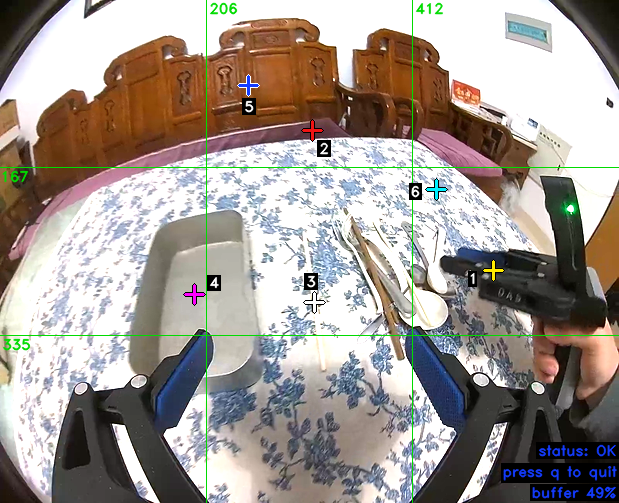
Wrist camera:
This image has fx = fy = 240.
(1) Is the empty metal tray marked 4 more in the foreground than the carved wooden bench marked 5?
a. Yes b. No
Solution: a
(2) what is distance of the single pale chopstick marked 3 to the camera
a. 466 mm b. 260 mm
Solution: b
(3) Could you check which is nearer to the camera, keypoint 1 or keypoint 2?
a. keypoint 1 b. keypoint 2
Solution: a
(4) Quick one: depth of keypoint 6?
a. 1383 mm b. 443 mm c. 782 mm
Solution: b
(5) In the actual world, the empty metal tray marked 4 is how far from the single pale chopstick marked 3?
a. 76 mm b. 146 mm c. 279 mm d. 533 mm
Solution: b
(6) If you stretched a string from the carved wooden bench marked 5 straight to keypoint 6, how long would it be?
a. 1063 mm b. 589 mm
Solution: a
